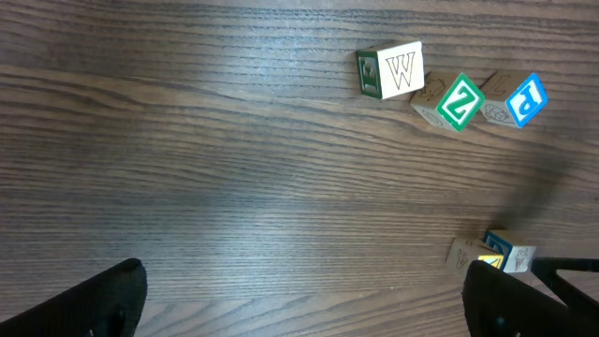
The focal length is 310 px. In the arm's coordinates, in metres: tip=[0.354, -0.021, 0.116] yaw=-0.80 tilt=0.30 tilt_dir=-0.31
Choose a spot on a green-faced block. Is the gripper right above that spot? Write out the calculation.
Green-faced block: at (447, 102)
Going straight down, the gripper lands at: (250, 163)
Gap right in the picture: about 0.129 m
Gap up in the picture: about 0.043 m
Picture right, in the arm's axes = (cos(yaw), sin(yaw)) = (cos(-0.80), sin(-0.80)) = (0.697, -0.717)
Picture up, in the arm's axes = (-sin(yaw), cos(yaw)) = (0.717, 0.697)
Move = gap right * picture right + gap up * picture up = 0.129 * (0.697, -0.717) + 0.043 * (0.717, 0.697) = (0.121, -0.063) m
New position = tip + move = (0.354, -0.021) + (0.121, -0.063) = (0.475, -0.084) m
Distance to move = sqrt(0.121^2 + (-0.063)^2) = 0.136 m
Lined up (within 0.02 m)? 0.136 >= 0.02, so no
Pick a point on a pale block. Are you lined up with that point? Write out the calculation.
Pale block: at (506, 243)
Going straight down, the gripper lands at: (250, 163)
Gap right in the picture: about 0.225 m
Gap up in the picture: about -0.085 m
Picture right, in the arm's axes = (cos(yaw), sin(yaw)) = (cos(-0.80), sin(-0.80)) = (0.697, -0.717)
Picture up, in the arm's axes = (-sin(yaw), cos(yaw)) = (0.717, 0.697)
Move = gap right * picture right + gap up * picture up = 0.225 * (0.697, -0.717) + (-0.085) * (0.717, 0.697) = (0.096, -0.221) m
New position = tip + move = (0.354, -0.021) + (0.096, -0.221) = (0.450, -0.242) m
Distance to move = sqrt(0.096^2 + (-0.221)^2) = 0.241 m
Lined up (within 0.02 m)? 0.241 >= 0.02, so no
